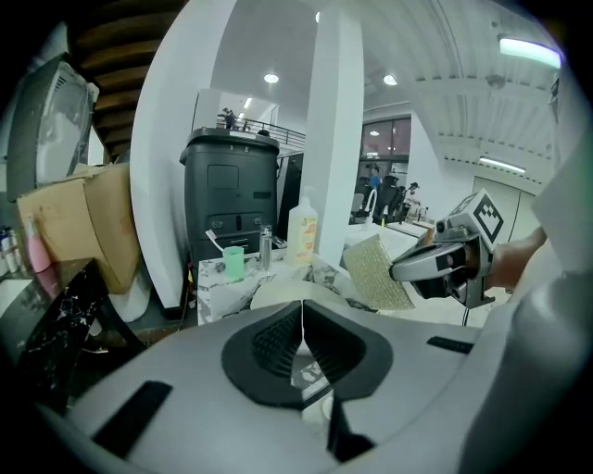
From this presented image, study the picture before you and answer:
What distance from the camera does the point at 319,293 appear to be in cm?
50.6

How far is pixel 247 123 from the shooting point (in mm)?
4726

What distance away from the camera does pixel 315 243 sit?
0.75m

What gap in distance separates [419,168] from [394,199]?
3565 mm

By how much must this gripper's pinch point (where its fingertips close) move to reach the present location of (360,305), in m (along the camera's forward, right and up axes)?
(0.286, 0.193, -0.172)

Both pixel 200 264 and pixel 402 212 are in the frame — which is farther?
pixel 402 212

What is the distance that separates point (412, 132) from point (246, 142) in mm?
6465

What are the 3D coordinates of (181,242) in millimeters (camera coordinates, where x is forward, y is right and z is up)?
(907, -903, -55)

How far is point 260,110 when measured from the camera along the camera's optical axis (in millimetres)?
4447

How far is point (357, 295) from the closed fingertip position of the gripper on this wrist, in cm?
38.1

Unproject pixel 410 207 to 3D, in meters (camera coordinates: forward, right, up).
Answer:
(4.013, 3.891, 0.938)

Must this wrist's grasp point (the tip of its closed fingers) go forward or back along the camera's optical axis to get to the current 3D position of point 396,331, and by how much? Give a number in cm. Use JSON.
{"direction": "back", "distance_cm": 6.2}

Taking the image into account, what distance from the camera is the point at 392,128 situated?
4194 mm

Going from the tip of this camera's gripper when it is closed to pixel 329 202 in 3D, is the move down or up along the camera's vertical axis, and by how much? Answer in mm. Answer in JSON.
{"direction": "up", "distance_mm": 214}

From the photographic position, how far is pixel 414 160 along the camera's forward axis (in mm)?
3961

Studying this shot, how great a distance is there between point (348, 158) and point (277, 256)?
596 mm

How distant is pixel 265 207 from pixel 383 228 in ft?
3.75

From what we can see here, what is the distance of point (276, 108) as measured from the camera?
448.8 centimetres

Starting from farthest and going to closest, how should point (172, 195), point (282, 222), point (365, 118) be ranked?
point (365, 118) > point (282, 222) > point (172, 195)

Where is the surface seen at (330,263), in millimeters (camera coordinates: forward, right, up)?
(524, 126, -109)

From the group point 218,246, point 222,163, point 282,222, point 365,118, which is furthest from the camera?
point 365,118

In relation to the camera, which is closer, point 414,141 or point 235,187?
point 235,187

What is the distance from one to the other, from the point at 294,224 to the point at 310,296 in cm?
28.2

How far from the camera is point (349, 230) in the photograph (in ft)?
3.54

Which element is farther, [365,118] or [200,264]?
[365,118]

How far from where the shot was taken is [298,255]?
535 millimetres

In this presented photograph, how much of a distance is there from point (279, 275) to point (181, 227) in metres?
0.99
